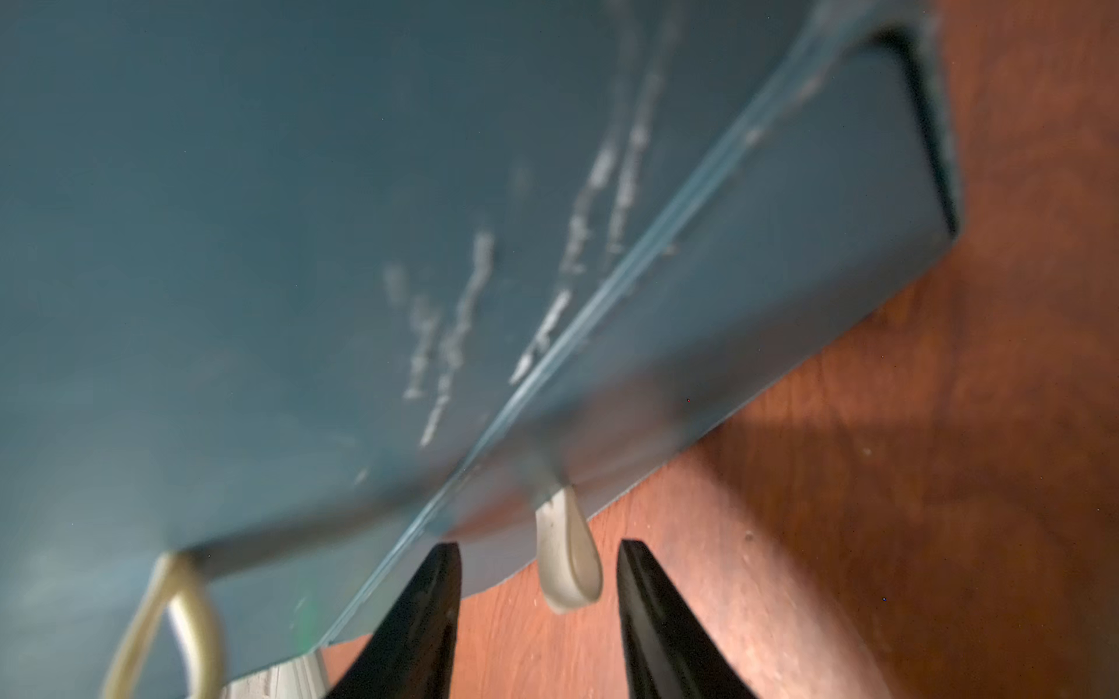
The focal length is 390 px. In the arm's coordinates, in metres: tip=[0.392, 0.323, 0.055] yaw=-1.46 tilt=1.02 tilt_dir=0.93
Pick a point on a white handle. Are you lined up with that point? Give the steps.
White handle: pixel (570, 563)
Going straight down, the gripper lands at: (549, 569)
Offset right in the picture ≈ 0.007 m
Offset up in the picture ≈ 0.002 m
Picture right, in the arm's axes = (cos(yaw), sin(yaw)) = (cos(-1.46), sin(-1.46)) = (0.111, -0.994)
Picture up, in the arm's axes = (-sin(yaw), cos(yaw)) = (0.994, 0.111)
Move = offset right * picture right + offset up * picture up = 0.007 * (0.111, -0.994) + 0.002 * (0.994, 0.111) = (0.003, -0.007) m
Goal = tip + move = (0.392, 0.323) + (0.003, -0.007) = (0.395, 0.316) m
Distance to move = sqrt(0.003^2 + (-0.007)^2) = 0.008 m
Lined up (within 0.02 m)? 0.008 < 0.02, so yes
